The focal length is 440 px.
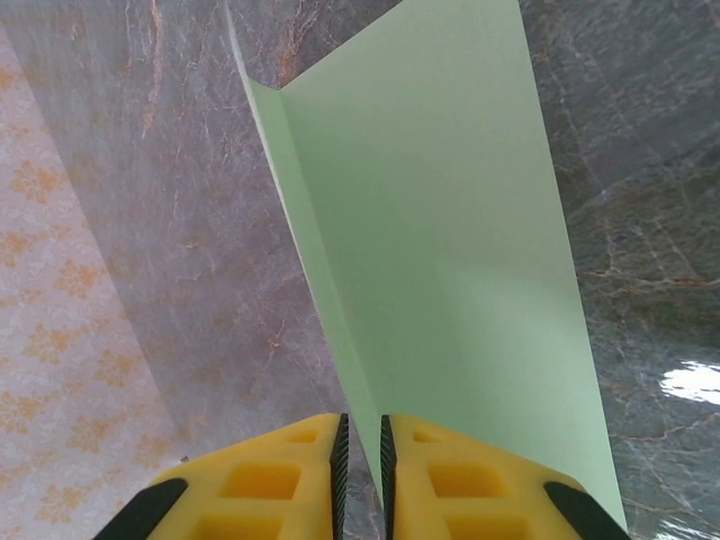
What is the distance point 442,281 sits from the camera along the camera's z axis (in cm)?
13.0

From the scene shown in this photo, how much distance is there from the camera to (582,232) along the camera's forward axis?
9.7 centimetres

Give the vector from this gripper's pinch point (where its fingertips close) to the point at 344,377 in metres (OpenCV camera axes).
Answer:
(-0.009, 0.012, 0.095)

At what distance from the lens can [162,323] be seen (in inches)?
17.65

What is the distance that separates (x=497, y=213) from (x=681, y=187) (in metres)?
0.038

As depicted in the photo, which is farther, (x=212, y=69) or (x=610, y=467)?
(x=212, y=69)

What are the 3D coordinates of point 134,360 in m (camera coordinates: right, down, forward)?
(-0.347, 0.142, 0.659)

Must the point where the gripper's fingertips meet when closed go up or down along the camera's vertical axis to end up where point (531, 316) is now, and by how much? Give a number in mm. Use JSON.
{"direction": "up", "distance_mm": 22}

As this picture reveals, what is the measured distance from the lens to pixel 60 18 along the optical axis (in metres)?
0.343

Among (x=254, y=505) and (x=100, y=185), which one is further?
(x=100, y=185)

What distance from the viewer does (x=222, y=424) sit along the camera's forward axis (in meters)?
0.410

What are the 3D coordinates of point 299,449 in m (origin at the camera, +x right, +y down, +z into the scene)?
(-0.011, 0.031, 0.073)

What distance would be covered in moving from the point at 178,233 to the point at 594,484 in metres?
0.284

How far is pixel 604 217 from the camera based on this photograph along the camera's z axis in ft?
0.304

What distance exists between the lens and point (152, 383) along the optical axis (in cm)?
67.3

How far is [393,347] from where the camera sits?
0.521 ft

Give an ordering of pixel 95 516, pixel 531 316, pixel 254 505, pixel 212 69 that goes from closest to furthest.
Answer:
pixel 254 505
pixel 531 316
pixel 212 69
pixel 95 516

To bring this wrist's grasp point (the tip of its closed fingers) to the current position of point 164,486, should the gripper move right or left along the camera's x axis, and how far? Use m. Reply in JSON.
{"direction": "left", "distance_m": 0.029}

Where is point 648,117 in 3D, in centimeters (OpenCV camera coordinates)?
(5.3, -2.8, 8.1)

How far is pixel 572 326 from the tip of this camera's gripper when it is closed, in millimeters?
55

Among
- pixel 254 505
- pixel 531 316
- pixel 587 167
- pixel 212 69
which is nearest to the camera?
pixel 254 505

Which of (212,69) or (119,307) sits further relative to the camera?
(119,307)

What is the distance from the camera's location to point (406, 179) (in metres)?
0.128

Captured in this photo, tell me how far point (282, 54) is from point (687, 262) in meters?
0.136

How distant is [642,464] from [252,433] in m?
0.298

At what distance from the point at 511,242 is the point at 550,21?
0.159 ft

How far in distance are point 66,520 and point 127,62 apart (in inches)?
25.07
